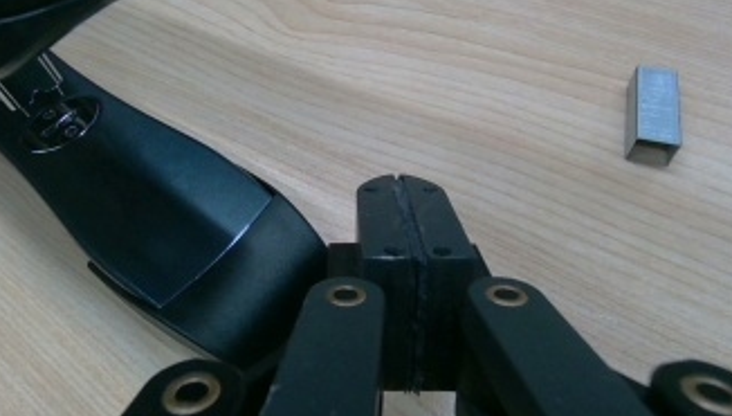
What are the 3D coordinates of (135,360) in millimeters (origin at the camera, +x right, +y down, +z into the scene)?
(-61, 41, 130)

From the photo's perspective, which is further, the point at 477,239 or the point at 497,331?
the point at 477,239

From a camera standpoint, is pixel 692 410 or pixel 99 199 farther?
pixel 99 199

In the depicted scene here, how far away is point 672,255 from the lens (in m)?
0.137

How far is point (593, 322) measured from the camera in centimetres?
12.8

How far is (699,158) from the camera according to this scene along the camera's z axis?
0.506 feet

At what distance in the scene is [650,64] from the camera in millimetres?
180

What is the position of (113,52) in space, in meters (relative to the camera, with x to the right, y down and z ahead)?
(-0.111, -0.068, 0.209)

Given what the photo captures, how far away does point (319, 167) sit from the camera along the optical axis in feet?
0.535

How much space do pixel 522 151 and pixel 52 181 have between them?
0.151 m

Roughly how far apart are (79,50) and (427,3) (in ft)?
0.514

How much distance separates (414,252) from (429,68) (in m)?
0.126

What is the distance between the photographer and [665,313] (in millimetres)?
128

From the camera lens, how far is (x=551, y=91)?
176 mm

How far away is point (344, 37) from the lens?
202 millimetres

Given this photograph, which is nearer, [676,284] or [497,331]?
[497,331]

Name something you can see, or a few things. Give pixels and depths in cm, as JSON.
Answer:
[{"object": "small grey staple block", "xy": [652, 113], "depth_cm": 15.4}]
